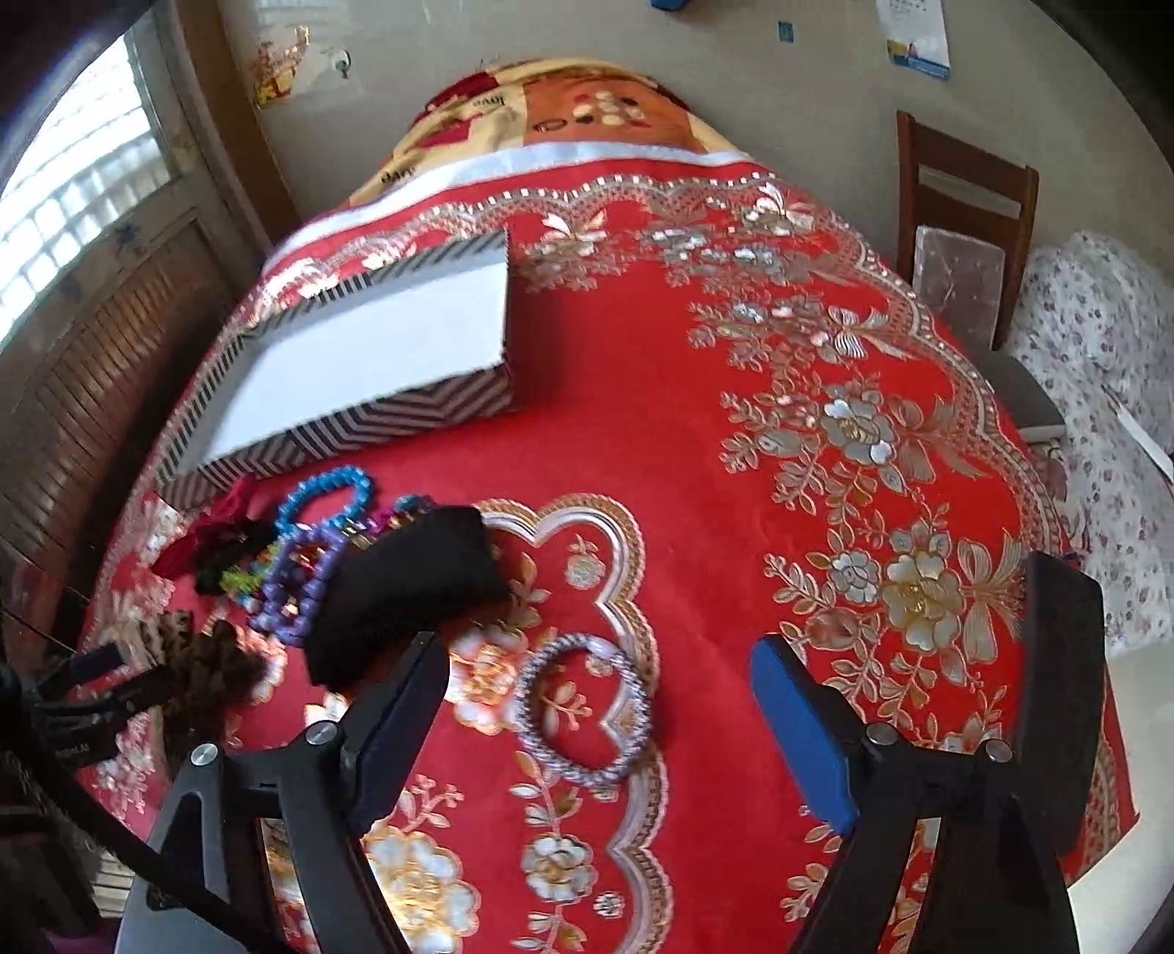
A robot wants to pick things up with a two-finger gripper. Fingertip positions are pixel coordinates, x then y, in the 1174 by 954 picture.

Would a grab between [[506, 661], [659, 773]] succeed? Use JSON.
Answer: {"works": true}

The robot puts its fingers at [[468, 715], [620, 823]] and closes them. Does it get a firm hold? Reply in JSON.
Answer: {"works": false, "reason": "slips"}

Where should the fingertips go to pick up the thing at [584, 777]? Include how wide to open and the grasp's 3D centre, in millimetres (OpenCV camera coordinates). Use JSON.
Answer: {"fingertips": [[518, 773], [649, 639]], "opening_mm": 76, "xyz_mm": [-2, 73, 168]}

